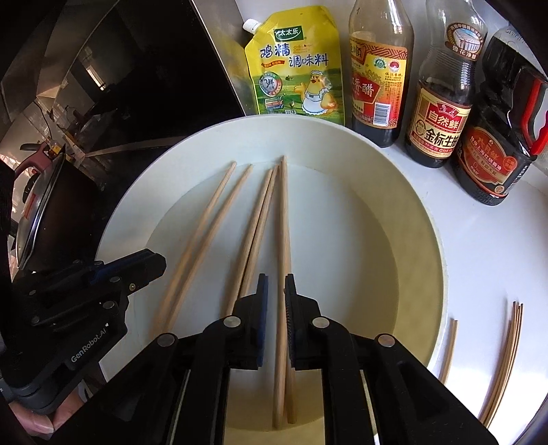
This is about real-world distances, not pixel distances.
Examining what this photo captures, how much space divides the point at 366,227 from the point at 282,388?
14.5cm

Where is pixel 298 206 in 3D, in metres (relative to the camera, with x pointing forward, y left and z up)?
(0.189, -0.021, 0.024)

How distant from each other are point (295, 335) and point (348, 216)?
127 millimetres

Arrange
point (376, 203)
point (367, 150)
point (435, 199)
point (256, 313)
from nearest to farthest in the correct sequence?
point (256, 313) → point (367, 150) → point (376, 203) → point (435, 199)

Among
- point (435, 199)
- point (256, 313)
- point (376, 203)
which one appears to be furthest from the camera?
point (435, 199)

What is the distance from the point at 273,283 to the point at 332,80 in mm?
243

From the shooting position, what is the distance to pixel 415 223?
113 millimetres

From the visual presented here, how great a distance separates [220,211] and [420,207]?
0.18 m

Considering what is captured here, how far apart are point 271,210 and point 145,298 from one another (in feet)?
0.54

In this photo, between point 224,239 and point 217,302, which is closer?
point 217,302

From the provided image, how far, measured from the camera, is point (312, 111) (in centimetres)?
24.2

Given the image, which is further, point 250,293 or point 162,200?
point 162,200

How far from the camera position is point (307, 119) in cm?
15.6

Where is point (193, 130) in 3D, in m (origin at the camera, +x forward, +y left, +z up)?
(0.300, 0.135, 0.171)

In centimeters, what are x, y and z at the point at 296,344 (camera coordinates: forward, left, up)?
(7.0, -0.8, -4.1)

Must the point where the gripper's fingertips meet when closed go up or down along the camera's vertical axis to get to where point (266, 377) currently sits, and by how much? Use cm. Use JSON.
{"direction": "down", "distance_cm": 7.4}

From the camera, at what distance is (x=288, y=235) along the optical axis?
17.8 centimetres

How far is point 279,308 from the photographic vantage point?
6.10 inches

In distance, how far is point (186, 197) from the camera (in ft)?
0.75

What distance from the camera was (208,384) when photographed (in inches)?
1.84

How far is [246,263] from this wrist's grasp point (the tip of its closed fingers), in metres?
0.05

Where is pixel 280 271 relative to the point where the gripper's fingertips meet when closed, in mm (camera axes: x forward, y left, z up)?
(37, -3, 6)

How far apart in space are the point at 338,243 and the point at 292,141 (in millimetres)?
102

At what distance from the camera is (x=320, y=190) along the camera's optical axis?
19.0 centimetres

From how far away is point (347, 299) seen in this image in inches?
5.80

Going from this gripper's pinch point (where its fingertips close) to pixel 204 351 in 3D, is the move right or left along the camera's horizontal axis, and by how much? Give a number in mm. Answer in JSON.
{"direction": "left", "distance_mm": 25}

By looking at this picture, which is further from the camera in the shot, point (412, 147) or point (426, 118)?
point (412, 147)
